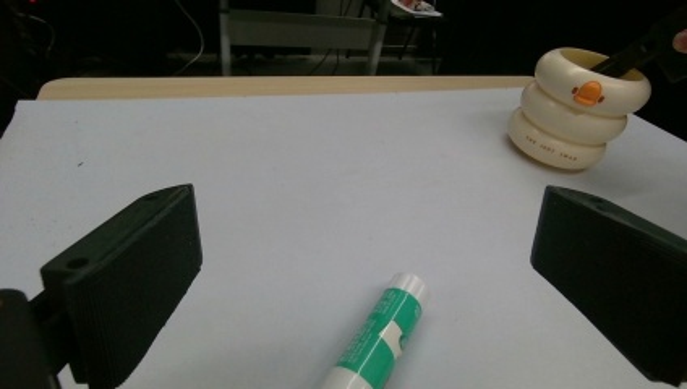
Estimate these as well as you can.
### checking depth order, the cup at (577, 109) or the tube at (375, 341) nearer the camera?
the tube

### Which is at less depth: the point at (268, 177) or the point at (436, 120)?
the point at (268, 177)

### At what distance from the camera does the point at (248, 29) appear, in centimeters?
152.0 centimetres

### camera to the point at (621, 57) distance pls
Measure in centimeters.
33.4 centimetres

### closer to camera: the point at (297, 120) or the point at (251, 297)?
the point at (251, 297)

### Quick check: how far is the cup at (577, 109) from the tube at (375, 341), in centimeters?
31.0 centimetres

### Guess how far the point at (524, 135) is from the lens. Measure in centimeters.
37.9 centimetres

